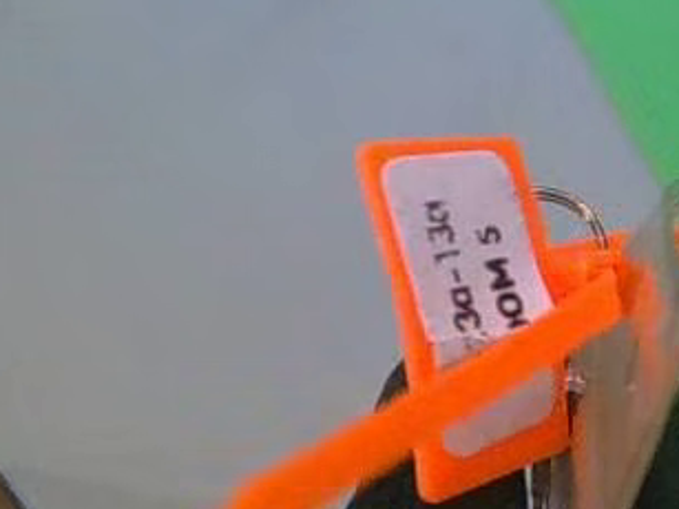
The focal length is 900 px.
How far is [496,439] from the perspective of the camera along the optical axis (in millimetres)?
69

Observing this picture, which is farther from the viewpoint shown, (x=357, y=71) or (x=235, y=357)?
(x=235, y=357)

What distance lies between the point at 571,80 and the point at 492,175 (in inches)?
8.96

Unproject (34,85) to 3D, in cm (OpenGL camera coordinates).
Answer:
(-13.2, 7.3, -42.5)

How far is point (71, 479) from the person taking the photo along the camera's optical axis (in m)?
0.482

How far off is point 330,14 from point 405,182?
26.7 cm

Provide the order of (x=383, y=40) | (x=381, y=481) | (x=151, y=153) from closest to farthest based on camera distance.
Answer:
(x=381, y=481)
(x=383, y=40)
(x=151, y=153)

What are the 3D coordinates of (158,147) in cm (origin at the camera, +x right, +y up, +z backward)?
(-7.5, 4.4, -39.9)

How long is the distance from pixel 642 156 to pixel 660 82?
2.4 cm

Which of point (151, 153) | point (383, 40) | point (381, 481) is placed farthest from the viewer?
point (151, 153)

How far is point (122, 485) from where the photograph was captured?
465mm

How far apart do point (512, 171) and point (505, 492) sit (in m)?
0.033

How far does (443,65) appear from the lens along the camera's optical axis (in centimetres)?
32.1

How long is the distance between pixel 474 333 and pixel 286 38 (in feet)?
0.955

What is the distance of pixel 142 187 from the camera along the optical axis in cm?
41.0

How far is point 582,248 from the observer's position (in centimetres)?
8.6

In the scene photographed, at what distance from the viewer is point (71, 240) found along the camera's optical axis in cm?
44.0

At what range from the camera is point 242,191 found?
0.382 metres

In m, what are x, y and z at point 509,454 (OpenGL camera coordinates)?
(0.013, -0.016, -0.069)

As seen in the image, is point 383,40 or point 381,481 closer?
point 381,481

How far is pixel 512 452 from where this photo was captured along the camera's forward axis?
69 mm

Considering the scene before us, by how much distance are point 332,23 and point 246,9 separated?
0.125 feet

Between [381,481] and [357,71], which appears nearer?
[381,481]
